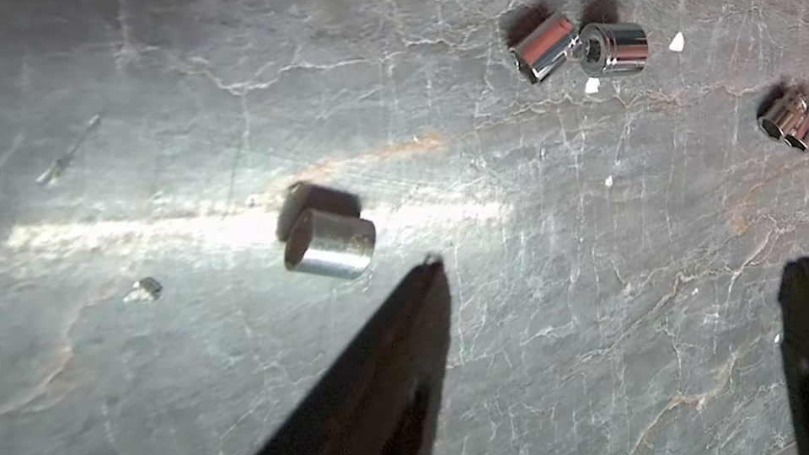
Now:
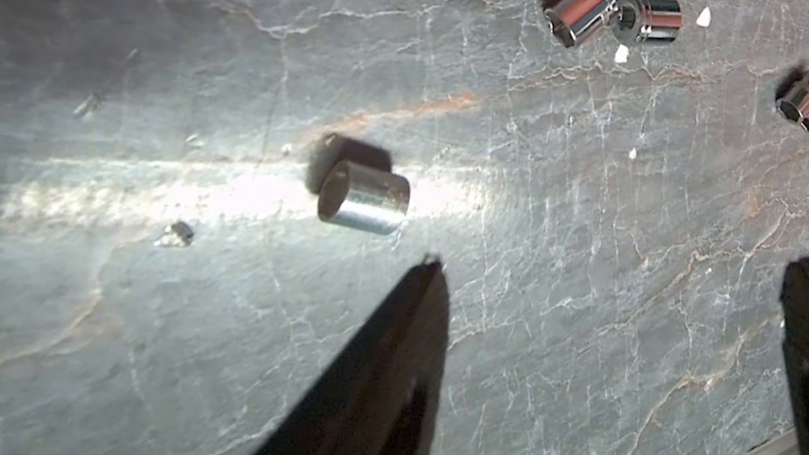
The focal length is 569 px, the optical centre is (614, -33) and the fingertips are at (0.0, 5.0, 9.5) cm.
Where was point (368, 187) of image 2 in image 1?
[332, 234]
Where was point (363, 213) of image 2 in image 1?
[328, 260]
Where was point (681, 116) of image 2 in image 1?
[657, 141]
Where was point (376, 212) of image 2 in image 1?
[341, 258]
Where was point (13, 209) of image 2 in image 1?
out of view
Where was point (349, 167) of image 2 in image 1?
[313, 215]
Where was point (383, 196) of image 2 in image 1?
[348, 242]
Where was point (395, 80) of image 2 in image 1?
[359, 126]
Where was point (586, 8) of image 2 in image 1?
[550, 44]
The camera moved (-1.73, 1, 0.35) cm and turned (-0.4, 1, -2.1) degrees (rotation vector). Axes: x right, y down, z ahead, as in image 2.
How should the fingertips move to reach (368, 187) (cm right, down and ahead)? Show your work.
Same point in image 1: (332, 234)
Lens distortion: small
Corrected for the turn = (332, 234) rotated by (0.4, -1, 2.1) degrees = (311, 221)
Parallax in x = 311 - 368 = -57 px
Pixels from centre = 311 - 614 = -303 px
Depth = (focal length * move right - pixels from centre * move ahead) / parallax = (569 * (-1.73) - (-303) * 0.35) / (-57) = (-984.37 - (-106.05)) / (-57) = -878.32 / (-57) = 15.4 cm
Right of the camera: about -6.7 cm
Down from the camera: about 5.6 cm
Offset = (right, down, depth) - fingertips = (-6.7, 5.6, 15.4) - (0.0, 5.0, 9.5) = (-6.7, 0.6, 5.9) cm
Between the fingers? no
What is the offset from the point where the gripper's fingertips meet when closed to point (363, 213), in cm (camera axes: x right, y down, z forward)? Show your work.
Same point in image 1: (328, 260)
Lens distortion: small
Corrected for the turn = (328, 260) rotated by (0.4, -1, 2.1) degrees = (306, 247)
Parallax in x = 306 - 363 = -57 px
Pixels from centre = 306 - 614 = -308 px
Depth = (focal length * move right - pixels from centre * move ahead) / parallax = (569 * (-1.73) - (-308) * 0.35) / (-57) = (-984.37 - (-107.8)) / (-57) = -876.57 / (-57) = 15.4 cm
Right of the camera: about -6.8 cm
Down from the camera: about 6.2 cm
Offset = (right, down, depth) - fingertips = (-6.8, 6.2, 15.4) - (0.0, 5.0, 9.5) = (-6.8, 1.2, 5.9) cm
Between the fingers? no
